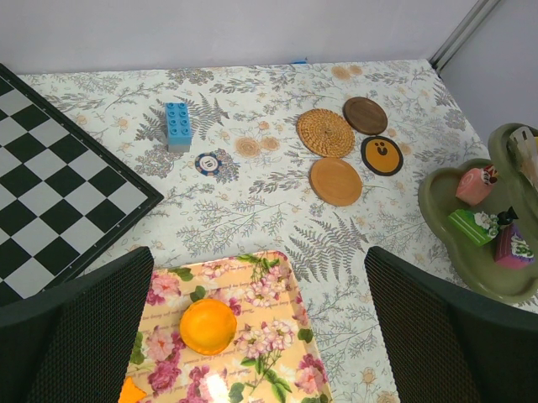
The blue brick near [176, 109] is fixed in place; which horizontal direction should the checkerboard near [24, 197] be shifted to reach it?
right
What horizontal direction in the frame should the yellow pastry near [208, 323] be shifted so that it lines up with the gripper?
right
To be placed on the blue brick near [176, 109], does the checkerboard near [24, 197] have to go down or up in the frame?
up
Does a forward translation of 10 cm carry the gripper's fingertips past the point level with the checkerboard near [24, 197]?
no
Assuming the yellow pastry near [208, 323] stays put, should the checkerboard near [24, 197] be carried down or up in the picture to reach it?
down
